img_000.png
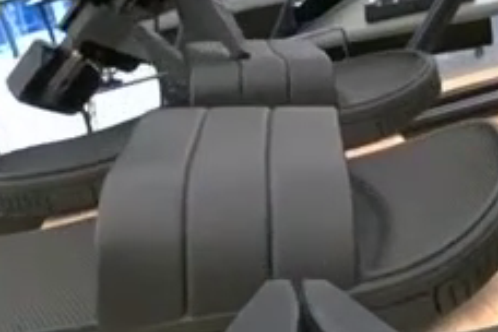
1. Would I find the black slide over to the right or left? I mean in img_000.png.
Left
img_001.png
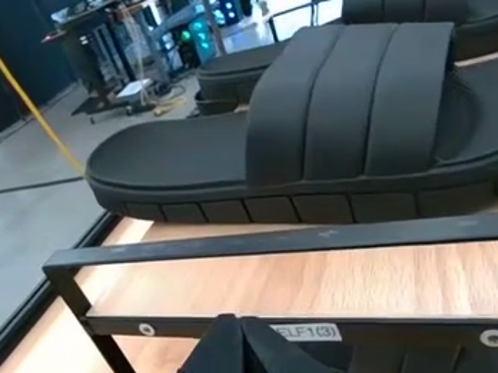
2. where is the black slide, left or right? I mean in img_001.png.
Right
